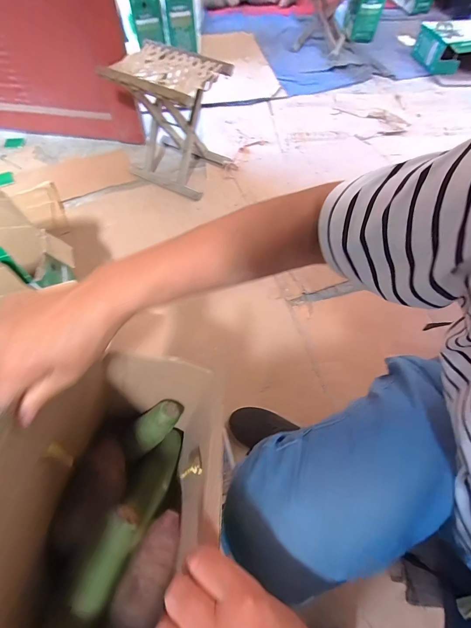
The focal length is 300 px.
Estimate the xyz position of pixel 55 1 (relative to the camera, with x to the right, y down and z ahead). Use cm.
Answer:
(-50.7, -88.0, 84.4)

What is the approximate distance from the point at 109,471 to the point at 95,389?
13.4cm

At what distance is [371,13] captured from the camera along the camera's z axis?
5.415ft

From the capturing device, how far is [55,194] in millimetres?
1057

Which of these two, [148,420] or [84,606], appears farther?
[148,420]

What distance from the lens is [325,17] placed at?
5.261 feet

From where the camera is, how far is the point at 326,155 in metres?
1.203

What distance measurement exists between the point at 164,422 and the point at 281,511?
0.243m

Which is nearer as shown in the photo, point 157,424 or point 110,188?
point 157,424

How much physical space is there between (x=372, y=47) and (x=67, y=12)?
1621 millimetres

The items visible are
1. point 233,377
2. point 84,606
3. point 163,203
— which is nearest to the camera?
point 84,606

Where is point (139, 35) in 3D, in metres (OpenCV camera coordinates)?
(-0.454, -1.320, 1.418)

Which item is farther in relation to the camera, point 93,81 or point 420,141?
point 420,141

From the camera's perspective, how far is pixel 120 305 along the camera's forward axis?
0.239 metres

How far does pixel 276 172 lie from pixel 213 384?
2.832ft

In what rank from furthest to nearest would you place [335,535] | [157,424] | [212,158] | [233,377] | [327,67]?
[327,67] → [212,158] → [233,377] → [157,424] → [335,535]

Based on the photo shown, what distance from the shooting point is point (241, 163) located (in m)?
1.149

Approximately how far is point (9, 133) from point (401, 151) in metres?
1.558

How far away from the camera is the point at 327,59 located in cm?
155.0

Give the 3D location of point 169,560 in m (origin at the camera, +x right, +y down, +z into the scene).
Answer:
(-0.083, 0.308, 0.374)

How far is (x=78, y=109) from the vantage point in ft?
3.664

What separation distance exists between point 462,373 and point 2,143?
1.594m

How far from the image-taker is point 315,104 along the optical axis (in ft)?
4.494
